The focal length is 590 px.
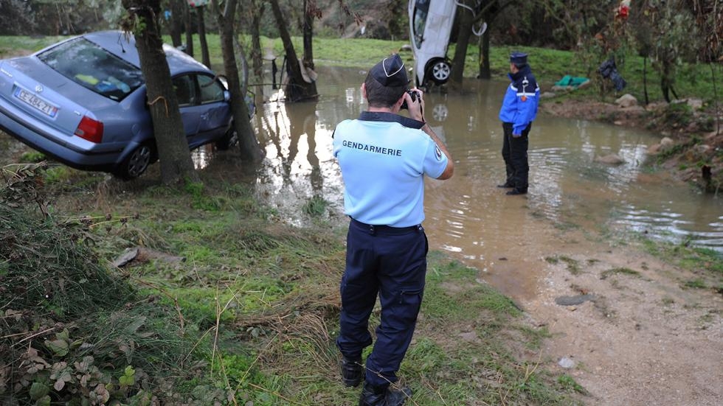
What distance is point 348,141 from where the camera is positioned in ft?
10.2

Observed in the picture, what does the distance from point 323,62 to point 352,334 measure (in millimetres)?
21497

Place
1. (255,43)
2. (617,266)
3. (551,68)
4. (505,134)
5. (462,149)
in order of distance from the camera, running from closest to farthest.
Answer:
(617,266), (505,134), (462,149), (255,43), (551,68)

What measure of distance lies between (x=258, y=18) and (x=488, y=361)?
1067 centimetres

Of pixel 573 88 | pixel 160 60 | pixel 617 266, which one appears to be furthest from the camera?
pixel 573 88

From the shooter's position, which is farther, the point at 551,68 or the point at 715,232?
the point at 551,68

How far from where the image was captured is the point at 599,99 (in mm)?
14977

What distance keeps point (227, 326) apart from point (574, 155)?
8289 mm

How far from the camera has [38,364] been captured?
2598 mm

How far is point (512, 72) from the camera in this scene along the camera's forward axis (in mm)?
7781

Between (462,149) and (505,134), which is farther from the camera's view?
(462,149)

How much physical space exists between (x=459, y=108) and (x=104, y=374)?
13101mm

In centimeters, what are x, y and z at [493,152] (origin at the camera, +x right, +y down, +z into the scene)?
(239, -90, 1055)

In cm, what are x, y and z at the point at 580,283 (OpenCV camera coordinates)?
(208, 76, 554)

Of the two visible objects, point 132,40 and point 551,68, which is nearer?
point 132,40

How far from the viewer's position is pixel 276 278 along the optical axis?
4812 millimetres

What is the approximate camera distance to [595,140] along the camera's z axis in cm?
1170

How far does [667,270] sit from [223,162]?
656 centimetres

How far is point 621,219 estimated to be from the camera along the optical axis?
7.29m

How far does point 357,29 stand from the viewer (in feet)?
104

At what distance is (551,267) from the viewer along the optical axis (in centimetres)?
593

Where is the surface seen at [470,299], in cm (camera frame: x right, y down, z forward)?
(93, 82, 499)

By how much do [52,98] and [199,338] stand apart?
441 cm
